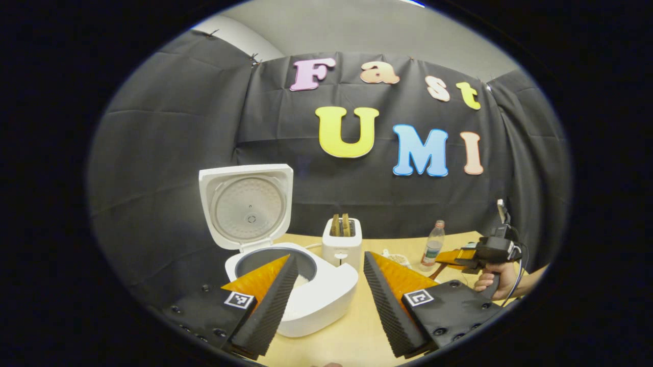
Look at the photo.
toaster pixel: <342, 247>
